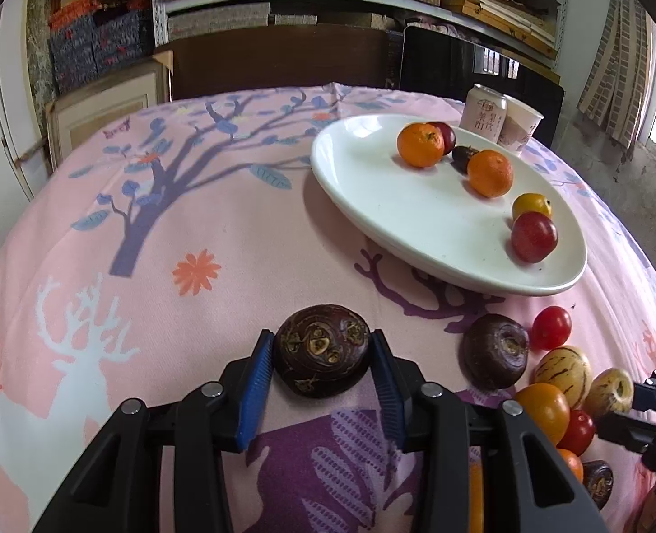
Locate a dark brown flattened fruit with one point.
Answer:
[323, 349]

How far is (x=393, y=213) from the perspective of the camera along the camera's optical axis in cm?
19.7

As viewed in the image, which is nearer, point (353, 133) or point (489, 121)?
point (353, 133)

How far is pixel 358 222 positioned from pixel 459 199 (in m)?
0.129

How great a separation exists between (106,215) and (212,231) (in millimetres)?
120

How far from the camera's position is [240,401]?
7.4cm

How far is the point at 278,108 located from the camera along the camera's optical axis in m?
0.349

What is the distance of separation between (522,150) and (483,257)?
0.320 m

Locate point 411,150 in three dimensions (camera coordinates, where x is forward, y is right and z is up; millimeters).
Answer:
(233, 77, 107)

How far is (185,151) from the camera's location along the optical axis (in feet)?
0.839

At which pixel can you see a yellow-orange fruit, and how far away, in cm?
(532, 205), 17.9 cm

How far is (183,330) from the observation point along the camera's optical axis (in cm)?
13.1

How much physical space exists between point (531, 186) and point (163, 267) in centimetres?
35.2

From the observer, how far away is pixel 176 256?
164 millimetres

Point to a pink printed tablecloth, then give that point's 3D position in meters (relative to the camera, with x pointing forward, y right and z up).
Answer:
[235,243], at (0.173, -0.060, 0.015)

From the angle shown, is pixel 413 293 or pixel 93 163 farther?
pixel 93 163

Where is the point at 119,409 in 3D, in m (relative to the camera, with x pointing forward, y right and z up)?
(0.059, -0.064, -0.044)

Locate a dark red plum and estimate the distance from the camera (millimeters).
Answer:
(533,236), 156 millimeters

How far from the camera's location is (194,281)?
0.500 feet

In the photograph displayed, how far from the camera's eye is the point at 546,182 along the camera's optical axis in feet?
0.734

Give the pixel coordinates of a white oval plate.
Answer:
[370,207]

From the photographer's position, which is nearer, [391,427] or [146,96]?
[391,427]
